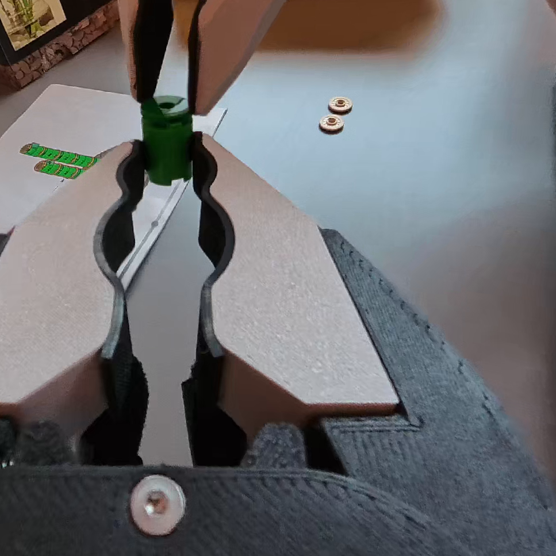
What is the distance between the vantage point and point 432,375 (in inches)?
3.08

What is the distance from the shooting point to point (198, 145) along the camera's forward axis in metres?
0.119

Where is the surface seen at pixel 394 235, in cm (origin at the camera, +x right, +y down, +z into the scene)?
(6.4, -2.9, 29.3)

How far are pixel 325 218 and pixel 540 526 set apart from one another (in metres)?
0.241

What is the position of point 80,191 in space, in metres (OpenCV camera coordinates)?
(-0.045, -0.020, 0.098)

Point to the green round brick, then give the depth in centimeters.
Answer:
(164, 151), 12.9 centimeters

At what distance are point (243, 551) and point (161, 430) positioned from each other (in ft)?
0.614

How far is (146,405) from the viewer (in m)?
0.233

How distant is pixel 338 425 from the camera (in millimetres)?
70

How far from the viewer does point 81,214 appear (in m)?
0.092

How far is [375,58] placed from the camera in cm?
39.0

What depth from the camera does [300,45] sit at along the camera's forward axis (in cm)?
40.4

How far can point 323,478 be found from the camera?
6.1cm
